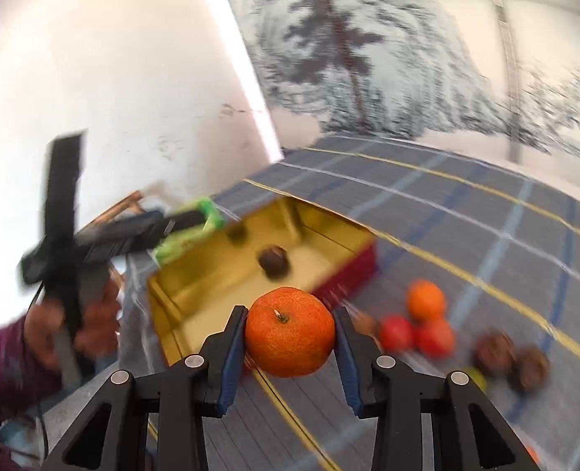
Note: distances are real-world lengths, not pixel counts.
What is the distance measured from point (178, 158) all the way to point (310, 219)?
2.863 feet

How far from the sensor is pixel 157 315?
0.256m

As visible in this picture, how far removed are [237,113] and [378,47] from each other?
2.375ft

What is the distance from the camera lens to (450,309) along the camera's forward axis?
20.3 centimetres

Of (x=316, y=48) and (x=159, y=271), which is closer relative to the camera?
(x=159, y=271)

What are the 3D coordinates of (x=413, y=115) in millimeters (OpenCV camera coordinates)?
(365, -358, 637)

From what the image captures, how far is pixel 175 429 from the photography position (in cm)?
4.6

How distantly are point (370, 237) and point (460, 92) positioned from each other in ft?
1.912

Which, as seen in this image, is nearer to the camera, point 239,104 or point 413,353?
point 413,353

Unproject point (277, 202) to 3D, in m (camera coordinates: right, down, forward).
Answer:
(-0.018, -0.049, 0.373)

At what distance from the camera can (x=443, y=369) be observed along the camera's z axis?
0.161 meters

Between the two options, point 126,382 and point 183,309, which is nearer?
point 126,382

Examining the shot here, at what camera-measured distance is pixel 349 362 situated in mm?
80

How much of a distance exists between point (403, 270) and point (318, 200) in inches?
8.51

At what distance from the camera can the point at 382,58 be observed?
58.0cm

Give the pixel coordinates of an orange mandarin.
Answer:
(289, 332)

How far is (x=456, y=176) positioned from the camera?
392mm

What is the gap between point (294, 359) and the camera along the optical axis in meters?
0.094
